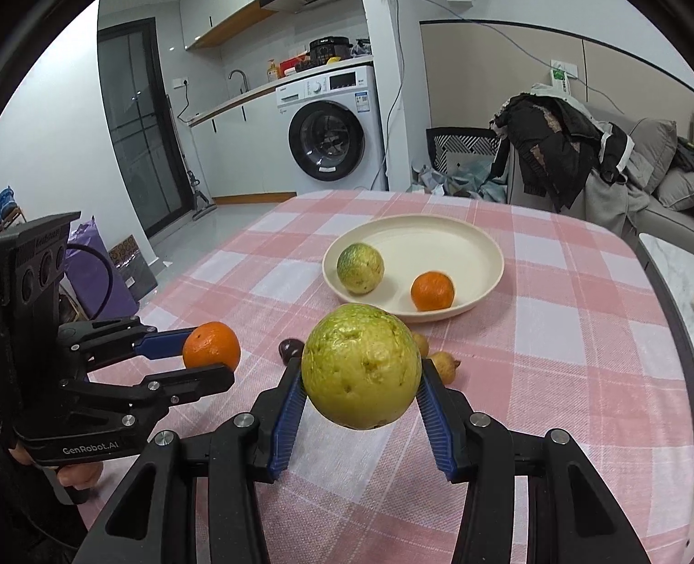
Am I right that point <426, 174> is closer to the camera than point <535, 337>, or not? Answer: no
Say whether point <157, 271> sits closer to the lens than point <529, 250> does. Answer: no
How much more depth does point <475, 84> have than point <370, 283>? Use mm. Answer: 958mm
